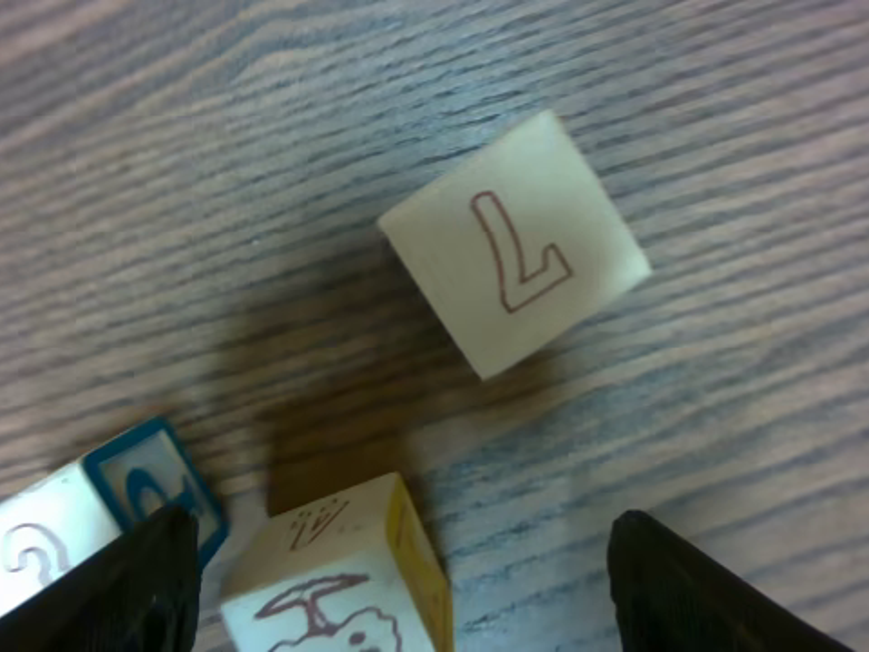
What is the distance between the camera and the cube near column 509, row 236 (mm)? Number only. 85
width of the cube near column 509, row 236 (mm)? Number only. 29
